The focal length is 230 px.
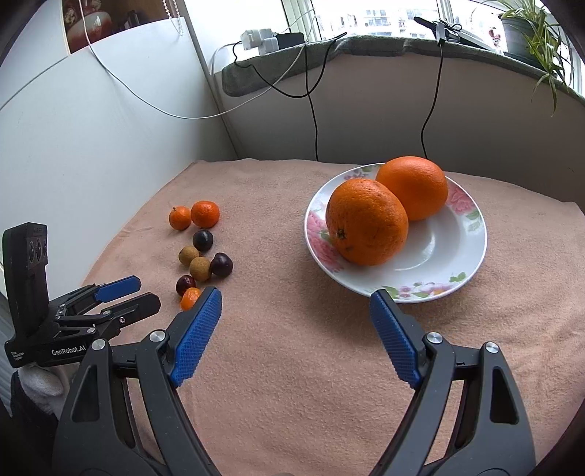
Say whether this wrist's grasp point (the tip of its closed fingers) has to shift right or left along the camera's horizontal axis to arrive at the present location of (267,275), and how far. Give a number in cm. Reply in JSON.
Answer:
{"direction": "left", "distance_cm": 2.7}

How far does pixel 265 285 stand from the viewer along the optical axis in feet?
0.691

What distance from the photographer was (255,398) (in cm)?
13.3

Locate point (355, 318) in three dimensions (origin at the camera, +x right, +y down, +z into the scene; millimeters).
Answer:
(49, 69, 165)

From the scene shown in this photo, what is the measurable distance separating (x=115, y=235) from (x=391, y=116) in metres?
0.575

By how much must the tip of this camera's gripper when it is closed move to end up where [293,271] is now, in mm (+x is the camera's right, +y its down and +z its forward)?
(-2, 2, 85)

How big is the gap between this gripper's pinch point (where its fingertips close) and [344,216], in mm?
66

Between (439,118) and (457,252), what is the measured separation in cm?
29.5

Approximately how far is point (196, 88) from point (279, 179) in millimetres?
369

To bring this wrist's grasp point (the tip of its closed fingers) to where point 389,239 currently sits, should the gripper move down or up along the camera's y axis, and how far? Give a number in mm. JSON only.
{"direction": "up", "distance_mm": 30}

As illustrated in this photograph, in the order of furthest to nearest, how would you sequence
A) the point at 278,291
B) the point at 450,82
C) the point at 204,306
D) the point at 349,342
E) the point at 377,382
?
the point at 450,82 > the point at 278,291 > the point at 349,342 > the point at 377,382 > the point at 204,306

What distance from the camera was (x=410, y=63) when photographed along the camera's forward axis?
266 millimetres

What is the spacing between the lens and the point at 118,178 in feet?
1.074

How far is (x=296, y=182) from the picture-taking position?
1.037 feet

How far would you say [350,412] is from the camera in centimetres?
11.1

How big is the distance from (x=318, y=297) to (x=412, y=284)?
0.080 metres

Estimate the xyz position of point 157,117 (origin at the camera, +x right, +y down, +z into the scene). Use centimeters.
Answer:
(-29.2, -24.2, 37.2)

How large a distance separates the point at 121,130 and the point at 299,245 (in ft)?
1.317

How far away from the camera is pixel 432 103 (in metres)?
0.297

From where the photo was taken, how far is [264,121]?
1.604 feet

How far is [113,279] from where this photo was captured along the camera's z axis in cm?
26.9

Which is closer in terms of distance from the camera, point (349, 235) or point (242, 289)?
point (349, 235)

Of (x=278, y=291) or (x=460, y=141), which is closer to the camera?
(x=278, y=291)

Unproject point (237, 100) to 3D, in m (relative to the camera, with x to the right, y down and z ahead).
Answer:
(-0.138, -0.319, 0.476)

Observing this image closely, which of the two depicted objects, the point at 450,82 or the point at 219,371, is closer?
the point at 219,371

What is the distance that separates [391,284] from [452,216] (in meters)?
0.106

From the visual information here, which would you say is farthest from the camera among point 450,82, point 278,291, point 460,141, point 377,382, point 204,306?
point 460,141
